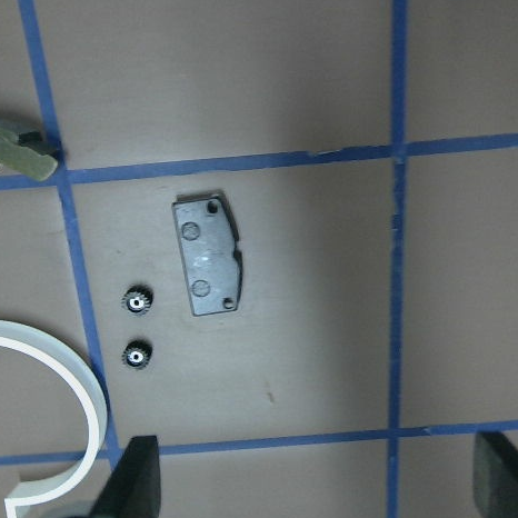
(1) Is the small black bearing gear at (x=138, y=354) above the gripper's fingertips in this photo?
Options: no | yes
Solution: yes
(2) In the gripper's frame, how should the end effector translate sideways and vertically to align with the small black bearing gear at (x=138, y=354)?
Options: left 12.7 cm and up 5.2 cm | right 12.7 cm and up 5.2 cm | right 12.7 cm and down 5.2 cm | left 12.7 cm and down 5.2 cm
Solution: left 12.7 cm and down 5.2 cm
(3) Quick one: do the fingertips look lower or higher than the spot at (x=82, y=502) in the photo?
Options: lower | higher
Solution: higher
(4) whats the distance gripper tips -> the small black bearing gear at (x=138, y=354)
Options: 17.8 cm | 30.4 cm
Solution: 30.4 cm
